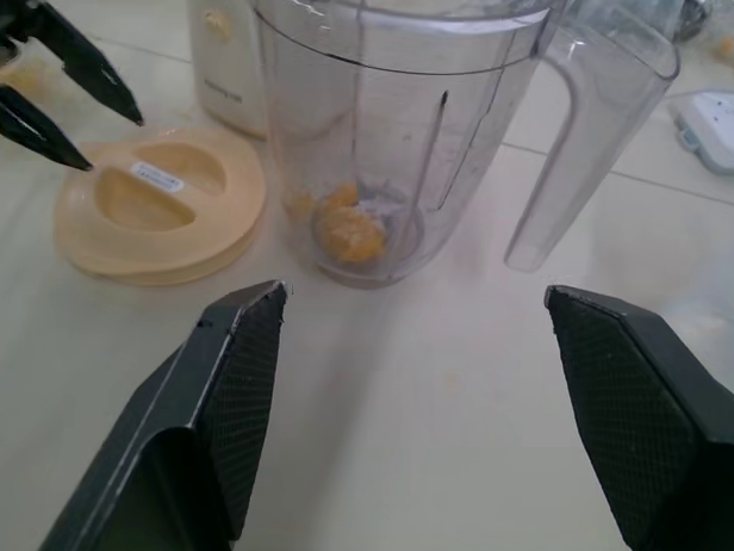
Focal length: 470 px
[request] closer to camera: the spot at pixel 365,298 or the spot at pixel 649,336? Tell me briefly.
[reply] The spot at pixel 649,336 is closer to the camera.
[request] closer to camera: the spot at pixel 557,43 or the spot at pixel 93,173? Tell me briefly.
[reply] The spot at pixel 557,43 is closer to the camera.
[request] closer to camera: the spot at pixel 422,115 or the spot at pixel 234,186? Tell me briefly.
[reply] The spot at pixel 422,115 is closer to the camera.
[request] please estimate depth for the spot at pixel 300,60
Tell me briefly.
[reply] 15.7 centimeters or so.
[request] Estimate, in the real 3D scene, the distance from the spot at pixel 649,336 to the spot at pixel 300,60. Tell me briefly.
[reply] About 13.6 centimeters, straight-line.
